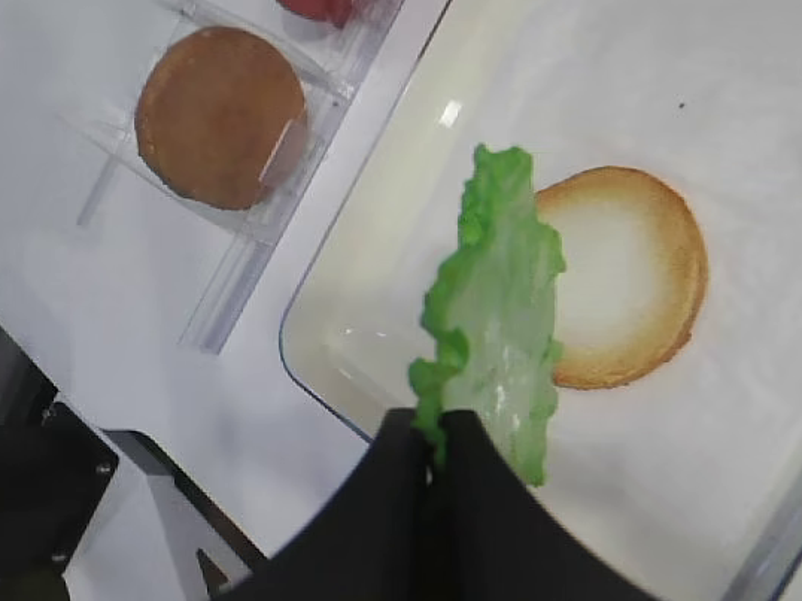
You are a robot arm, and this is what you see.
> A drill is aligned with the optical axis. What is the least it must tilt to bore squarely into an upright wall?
56°
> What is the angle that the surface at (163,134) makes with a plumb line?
16°
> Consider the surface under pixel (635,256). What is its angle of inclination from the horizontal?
2°
